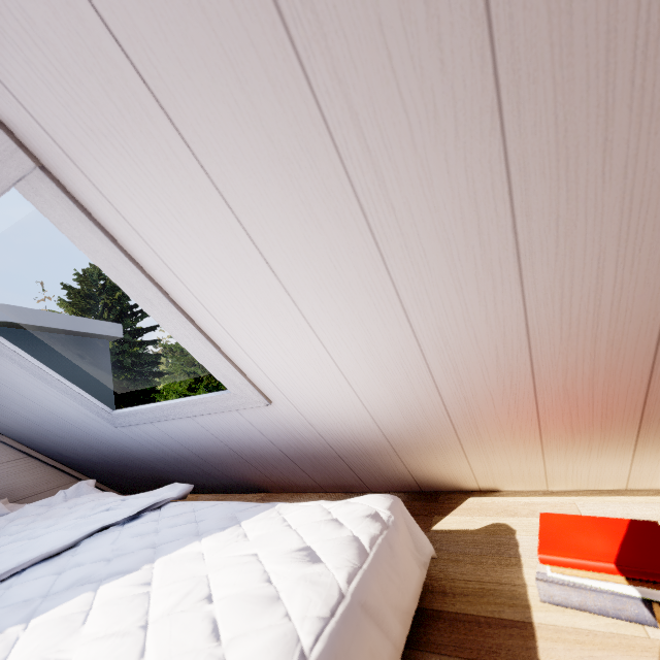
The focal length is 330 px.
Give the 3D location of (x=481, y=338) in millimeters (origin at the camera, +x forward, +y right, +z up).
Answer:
(771, 353, -20)

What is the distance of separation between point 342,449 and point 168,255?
924 mm

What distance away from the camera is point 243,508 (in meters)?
0.94

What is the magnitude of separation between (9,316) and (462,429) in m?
2.41

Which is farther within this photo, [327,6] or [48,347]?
[48,347]

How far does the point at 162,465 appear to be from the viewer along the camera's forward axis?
1.74 m

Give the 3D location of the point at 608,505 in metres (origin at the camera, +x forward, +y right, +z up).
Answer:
(1.07, 0.91, -0.57)

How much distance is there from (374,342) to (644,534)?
2.40ft

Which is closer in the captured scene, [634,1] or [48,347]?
[634,1]

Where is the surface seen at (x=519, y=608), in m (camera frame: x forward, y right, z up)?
(0.73, 0.42, -0.62)

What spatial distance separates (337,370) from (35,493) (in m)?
2.13

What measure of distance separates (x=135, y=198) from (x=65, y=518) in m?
1.09

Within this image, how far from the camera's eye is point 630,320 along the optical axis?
672 mm

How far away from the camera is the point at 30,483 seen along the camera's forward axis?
1891mm

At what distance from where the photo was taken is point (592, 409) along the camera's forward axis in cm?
88

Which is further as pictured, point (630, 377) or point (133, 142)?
point (630, 377)

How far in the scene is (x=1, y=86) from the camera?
550mm

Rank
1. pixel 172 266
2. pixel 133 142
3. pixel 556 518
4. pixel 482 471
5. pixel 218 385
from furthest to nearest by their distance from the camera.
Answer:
pixel 218 385
pixel 482 471
pixel 556 518
pixel 172 266
pixel 133 142

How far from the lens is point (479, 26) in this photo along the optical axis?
1.35 feet

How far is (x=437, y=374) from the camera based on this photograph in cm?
88

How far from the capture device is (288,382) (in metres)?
1.02

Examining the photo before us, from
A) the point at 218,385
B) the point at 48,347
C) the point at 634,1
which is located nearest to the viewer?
the point at 634,1

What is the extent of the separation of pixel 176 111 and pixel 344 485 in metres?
1.50
